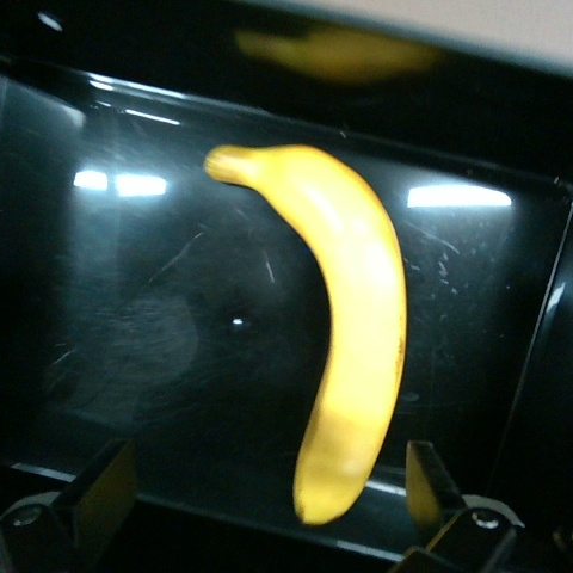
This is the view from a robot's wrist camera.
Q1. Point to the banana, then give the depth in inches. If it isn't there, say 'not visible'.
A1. (362, 310), 7.8 inches

